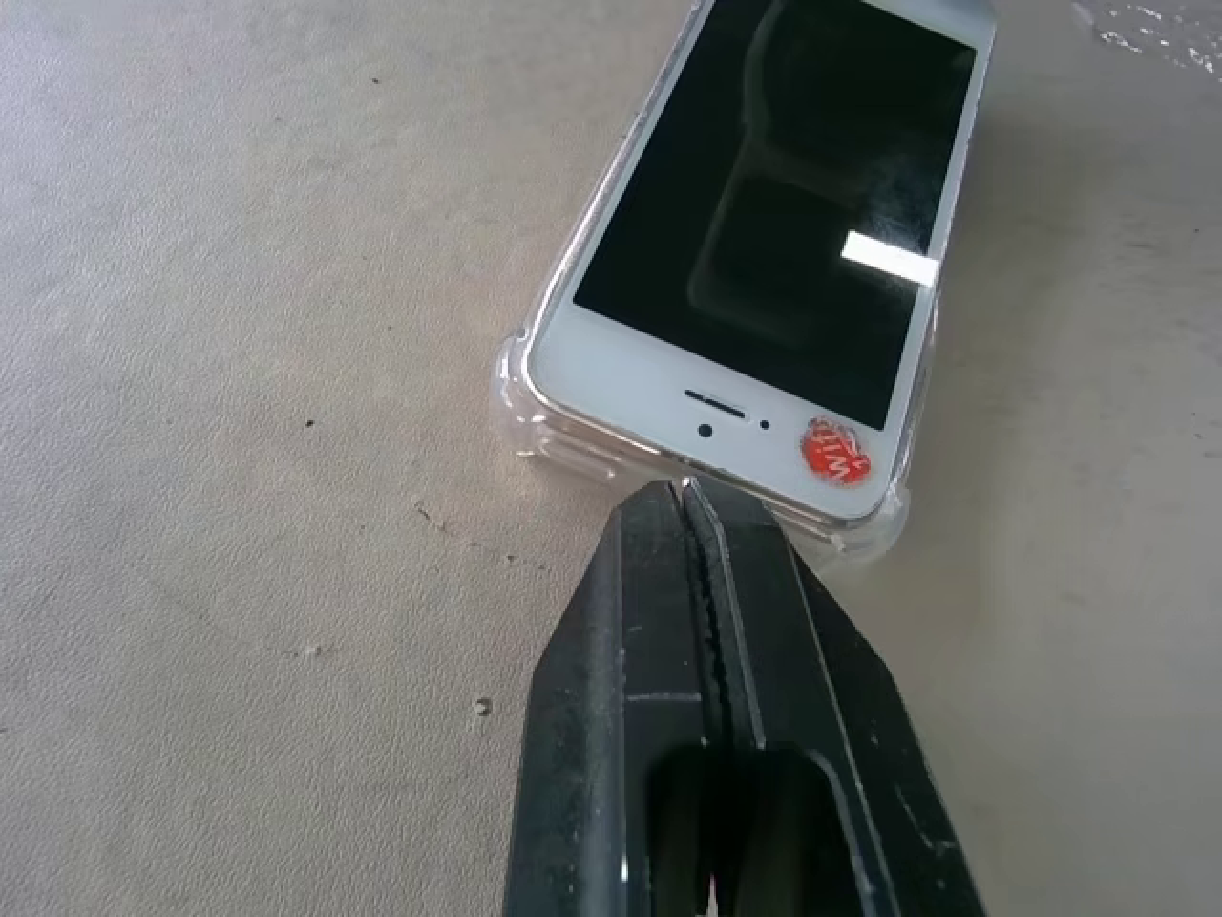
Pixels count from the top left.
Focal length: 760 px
### What would you say the width of the small round orange sticker is, in centimeters? No need to be exact. Reply in plain English.
Probably around 1 centimetre.

### I'd like the distance from the camera to the case. Measure in centimeters. No need to be exact. Reply in plain English.
The camera is 11 centimetres from the case.

